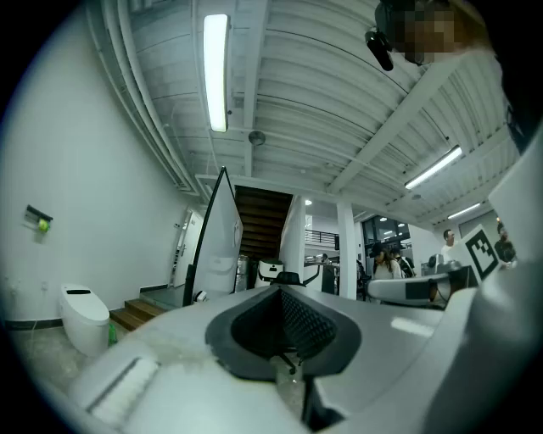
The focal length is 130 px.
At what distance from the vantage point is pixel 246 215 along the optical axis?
308.6cm

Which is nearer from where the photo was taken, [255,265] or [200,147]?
[200,147]

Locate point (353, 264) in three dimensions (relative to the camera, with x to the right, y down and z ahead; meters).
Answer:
(1.379, 0.796, 1.946)

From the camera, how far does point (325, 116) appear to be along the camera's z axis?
122.5 cm

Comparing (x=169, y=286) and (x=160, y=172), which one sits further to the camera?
(x=169, y=286)

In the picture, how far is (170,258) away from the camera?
2.399m

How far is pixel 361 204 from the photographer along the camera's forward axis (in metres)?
2.434

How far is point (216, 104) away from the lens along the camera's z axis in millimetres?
945

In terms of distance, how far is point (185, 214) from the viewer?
292.2 centimetres

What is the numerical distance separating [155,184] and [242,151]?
1.685 metres

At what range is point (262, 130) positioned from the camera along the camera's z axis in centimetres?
151.2

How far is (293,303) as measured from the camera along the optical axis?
0.083 metres

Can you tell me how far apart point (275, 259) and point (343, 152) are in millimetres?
2389

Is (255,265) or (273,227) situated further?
(273,227)

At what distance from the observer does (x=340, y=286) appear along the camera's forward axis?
6.420ft

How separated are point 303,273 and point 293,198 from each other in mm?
1566

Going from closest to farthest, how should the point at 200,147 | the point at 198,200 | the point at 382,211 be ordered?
the point at 200,147
the point at 382,211
the point at 198,200

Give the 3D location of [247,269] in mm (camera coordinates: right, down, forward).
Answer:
(-575, 1117, 2663)

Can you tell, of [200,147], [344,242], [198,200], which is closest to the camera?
[200,147]

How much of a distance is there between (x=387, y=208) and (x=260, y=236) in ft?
10.908

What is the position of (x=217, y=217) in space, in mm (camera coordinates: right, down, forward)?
(-347, -5, 756)

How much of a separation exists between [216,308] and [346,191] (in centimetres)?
293.1

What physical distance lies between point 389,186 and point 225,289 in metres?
3.329
